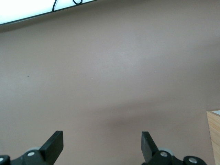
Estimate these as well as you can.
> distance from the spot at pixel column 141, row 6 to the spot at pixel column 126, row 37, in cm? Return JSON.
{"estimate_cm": 13.9}
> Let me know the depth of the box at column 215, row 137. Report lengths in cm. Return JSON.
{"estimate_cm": 52.0}
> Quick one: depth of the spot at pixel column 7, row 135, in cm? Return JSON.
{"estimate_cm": 64.7}
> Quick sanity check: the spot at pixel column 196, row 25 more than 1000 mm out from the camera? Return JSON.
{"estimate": false}
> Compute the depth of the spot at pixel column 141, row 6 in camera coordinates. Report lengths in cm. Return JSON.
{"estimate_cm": 54.4}
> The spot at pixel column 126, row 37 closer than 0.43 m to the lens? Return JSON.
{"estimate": false}
